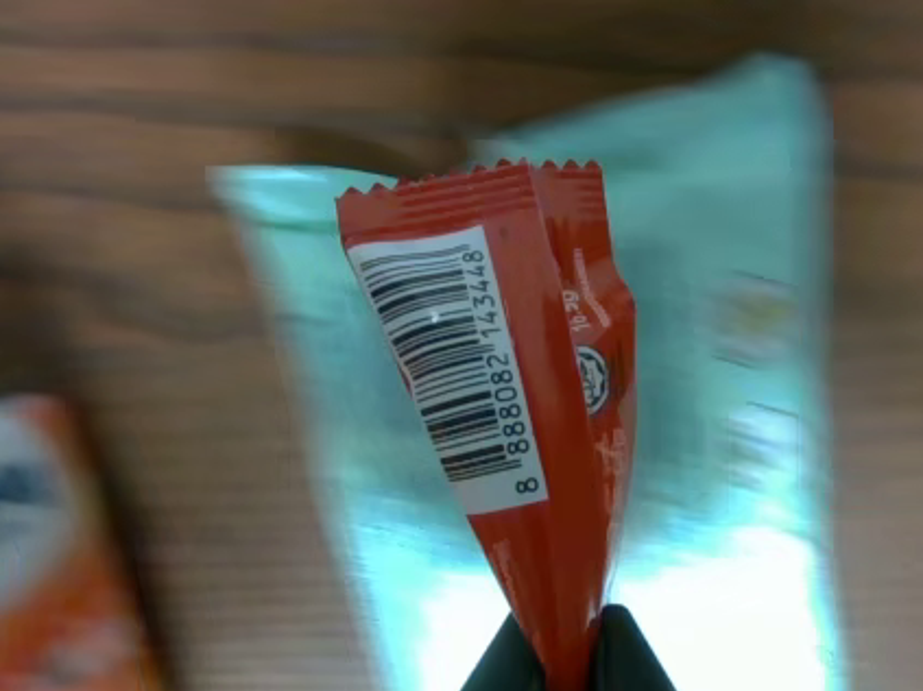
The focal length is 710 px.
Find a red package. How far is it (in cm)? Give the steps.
Position in the image: (483, 269)
Endpoints: (463, 175), (586, 677)
Size in pixels = √((586 − 463)² + (677 − 175)²) = 517 px
Physical size ≈ 5.8 cm
Distance from the camera = focal length × physical size / size in pixels = 710 × 5.8 / 517 = 8.0 cm
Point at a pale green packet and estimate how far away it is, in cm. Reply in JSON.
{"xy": [712, 149], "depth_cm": 11.0}
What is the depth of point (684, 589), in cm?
12.9
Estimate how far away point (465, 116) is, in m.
0.11
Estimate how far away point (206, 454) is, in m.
0.13
